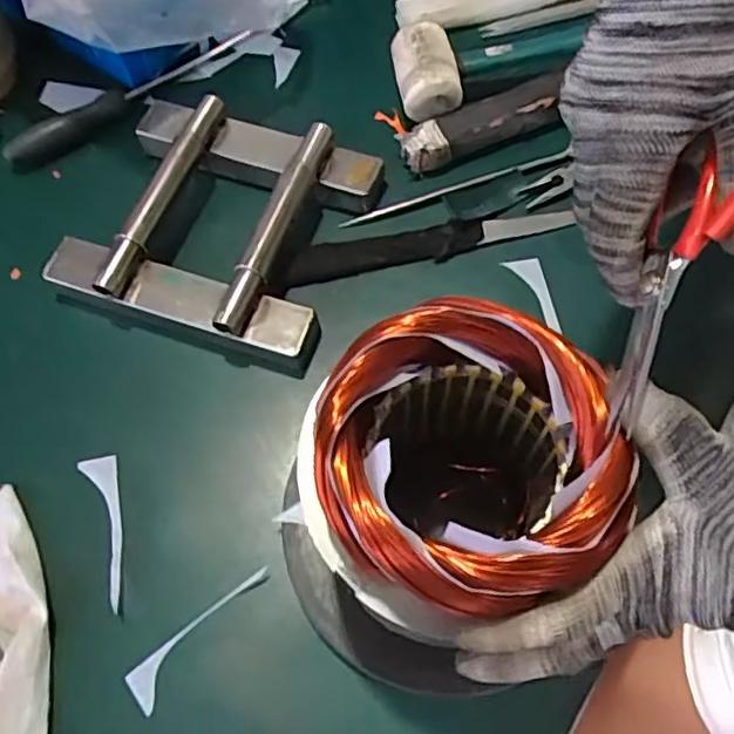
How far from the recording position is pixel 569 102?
0.900ft

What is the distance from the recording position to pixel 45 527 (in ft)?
1.471

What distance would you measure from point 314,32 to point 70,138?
8.98 inches

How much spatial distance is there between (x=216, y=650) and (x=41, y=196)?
371mm

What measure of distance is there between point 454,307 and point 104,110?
392 millimetres

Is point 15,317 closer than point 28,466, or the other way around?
point 28,466

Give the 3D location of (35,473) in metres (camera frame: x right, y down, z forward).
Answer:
(-0.219, 0.070, 0.462)

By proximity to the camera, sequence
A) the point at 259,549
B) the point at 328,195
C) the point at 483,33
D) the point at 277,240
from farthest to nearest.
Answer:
1. the point at 483,33
2. the point at 328,195
3. the point at 277,240
4. the point at 259,549

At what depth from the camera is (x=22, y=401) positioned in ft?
1.584

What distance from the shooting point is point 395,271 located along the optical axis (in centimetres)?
51.4

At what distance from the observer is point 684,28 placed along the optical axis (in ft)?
0.790

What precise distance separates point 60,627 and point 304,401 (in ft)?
0.664

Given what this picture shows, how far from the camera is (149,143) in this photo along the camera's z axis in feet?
1.791

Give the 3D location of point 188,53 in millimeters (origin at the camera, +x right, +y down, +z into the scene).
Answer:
(-153, -268, 598)

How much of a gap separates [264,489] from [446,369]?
0.579 ft

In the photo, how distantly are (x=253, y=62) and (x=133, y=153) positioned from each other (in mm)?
132

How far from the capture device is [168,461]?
0.467 m

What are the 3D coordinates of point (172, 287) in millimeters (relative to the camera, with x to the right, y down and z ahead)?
(-134, -55, 482)

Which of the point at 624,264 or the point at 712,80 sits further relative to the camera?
the point at 624,264

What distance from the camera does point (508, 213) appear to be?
0.529 meters

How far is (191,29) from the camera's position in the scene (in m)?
0.525

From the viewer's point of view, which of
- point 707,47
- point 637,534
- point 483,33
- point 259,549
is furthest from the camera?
point 483,33

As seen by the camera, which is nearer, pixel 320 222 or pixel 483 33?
pixel 320 222
